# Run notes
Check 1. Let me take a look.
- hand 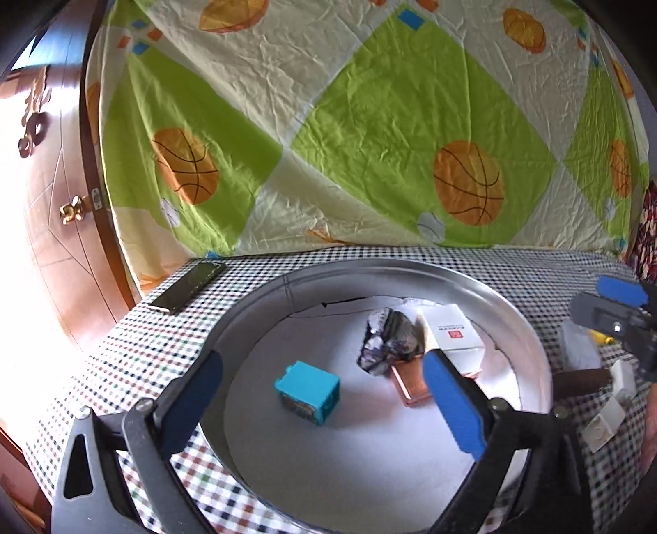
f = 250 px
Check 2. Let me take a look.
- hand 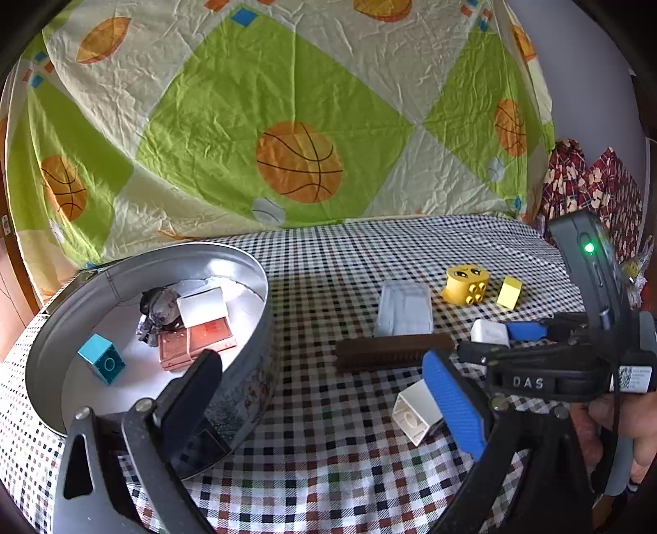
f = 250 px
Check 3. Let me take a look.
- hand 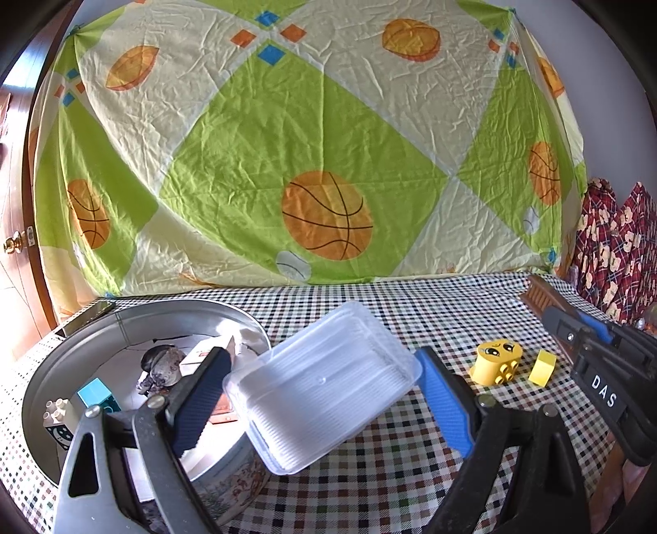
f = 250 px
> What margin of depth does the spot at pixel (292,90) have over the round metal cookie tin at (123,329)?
About 0.075m further away.
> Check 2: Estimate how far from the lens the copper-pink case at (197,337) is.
Close to 0.201m.
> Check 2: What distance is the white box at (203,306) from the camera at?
Approximately 0.194m.
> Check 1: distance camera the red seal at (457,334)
It's roughly 0.178m from the lens.
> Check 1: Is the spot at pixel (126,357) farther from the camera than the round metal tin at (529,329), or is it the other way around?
The spot at pixel (126,357) is more distant.
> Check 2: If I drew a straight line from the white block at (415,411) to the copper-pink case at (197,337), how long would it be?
0.183m
